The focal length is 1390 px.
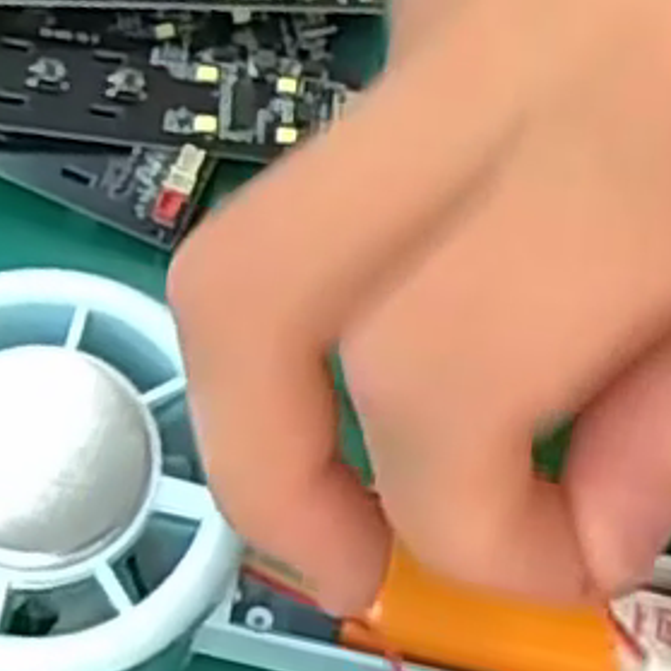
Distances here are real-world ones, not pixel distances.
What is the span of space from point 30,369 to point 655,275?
0.283 ft

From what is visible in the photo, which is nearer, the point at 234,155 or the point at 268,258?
the point at 268,258

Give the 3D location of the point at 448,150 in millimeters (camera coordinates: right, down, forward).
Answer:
(12, -20, 152)

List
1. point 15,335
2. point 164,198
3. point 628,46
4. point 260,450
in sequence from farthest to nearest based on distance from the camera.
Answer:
point 164,198, point 15,335, point 260,450, point 628,46

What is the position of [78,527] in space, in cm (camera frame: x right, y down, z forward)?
(-3.4, 2.5, 18.1)

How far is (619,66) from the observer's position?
5.79 inches

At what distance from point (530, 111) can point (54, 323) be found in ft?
0.252

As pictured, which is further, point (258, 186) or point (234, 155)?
point (234, 155)

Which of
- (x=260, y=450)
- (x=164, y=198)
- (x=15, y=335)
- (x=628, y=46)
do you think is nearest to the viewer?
(x=628, y=46)

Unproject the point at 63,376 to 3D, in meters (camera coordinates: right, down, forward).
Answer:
(-0.037, 0.006, 0.187)

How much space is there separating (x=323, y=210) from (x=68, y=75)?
0.399ft

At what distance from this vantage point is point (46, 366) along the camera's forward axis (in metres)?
0.188

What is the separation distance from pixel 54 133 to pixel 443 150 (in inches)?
4.84

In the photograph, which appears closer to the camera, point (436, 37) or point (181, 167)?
point (436, 37)

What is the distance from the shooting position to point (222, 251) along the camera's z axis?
15.6 centimetres

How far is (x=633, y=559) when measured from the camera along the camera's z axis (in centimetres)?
17.1

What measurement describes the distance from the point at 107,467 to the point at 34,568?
1.6 centimetres

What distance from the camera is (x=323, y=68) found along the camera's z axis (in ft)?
0.906

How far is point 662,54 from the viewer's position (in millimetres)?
146

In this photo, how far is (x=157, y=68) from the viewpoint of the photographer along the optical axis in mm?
266

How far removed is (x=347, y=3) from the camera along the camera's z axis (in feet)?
0.905

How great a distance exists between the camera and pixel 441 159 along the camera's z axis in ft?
0.499
